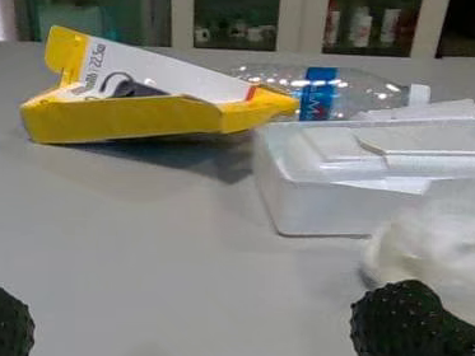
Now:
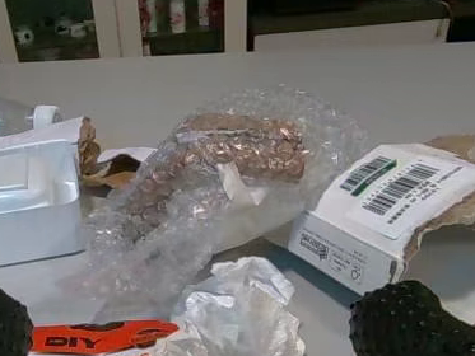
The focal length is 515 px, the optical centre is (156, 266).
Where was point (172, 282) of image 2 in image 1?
out of view
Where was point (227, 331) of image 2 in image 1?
out of view
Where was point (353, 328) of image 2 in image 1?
on the gripper
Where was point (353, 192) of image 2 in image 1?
out of view
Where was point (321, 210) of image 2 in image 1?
out of view
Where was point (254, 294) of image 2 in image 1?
out of view
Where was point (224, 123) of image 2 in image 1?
out of view
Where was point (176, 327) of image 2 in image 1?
out of view
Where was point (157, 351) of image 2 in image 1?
out of view
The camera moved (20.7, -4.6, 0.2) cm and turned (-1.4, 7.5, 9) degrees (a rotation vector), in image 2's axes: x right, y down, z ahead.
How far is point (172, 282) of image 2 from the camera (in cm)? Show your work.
Same point in image 1: out of view, so can't triangulate
Depth by eye: about 21.5 cm
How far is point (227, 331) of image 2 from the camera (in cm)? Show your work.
Same point in image 1: out of view, so can't triangulate
Depth by eye: about 18.0 cm
